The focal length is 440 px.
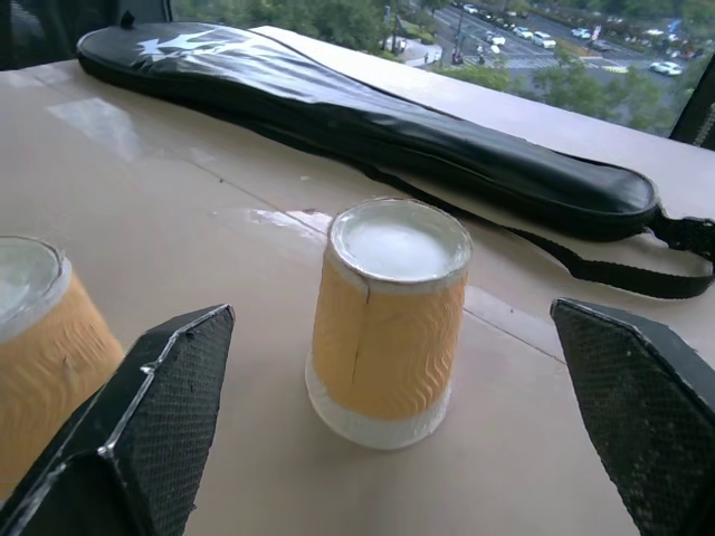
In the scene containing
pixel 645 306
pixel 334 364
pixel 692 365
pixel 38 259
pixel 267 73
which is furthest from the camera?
pixel 267 73

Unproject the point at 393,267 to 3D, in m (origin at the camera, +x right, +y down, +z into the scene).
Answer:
(0.014, 0.000, 0.143)

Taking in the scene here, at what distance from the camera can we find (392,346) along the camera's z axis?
5.82 inches

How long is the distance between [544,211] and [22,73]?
0.551 metres

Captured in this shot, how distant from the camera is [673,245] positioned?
0.285 metres

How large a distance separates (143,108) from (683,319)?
464mm

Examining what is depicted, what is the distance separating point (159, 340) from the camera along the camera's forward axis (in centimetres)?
7.4

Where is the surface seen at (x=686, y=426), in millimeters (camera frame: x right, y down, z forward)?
(47, 22, 62)

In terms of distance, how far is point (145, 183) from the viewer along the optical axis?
32.2 centimetres

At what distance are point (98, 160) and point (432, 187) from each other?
26.2 cm

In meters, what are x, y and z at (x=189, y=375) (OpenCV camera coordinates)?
(-0.028, 0.019, 0.077)

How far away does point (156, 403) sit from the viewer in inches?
2.59

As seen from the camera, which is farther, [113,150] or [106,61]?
[106,61]

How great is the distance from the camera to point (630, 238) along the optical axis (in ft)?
0.958

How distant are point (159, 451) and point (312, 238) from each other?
225mm

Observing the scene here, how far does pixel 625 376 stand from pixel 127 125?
0.431 meters

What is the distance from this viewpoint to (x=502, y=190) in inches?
12.32

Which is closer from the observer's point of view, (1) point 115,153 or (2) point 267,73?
(1) point 115,153

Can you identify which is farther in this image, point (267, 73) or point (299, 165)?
point (267, 73)

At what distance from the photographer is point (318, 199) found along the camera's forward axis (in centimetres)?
32.0

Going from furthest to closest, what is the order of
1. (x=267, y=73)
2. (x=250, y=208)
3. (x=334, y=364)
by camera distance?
1. (x=267, y=73)
2. (x=250, y=208)
3. (x=334, y=364)

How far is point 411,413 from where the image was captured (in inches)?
6.56

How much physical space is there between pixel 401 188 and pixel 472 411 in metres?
0.192
